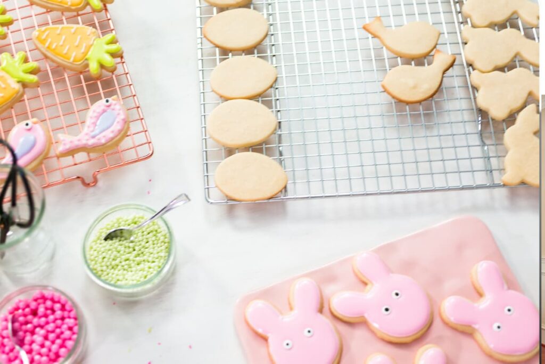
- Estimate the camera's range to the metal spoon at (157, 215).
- about 734 millimeters
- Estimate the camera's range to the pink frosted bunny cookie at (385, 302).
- about 733 millimeters
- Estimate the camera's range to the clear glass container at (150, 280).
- about 717 millimeters
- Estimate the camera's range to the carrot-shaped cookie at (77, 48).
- about 794 millimeters
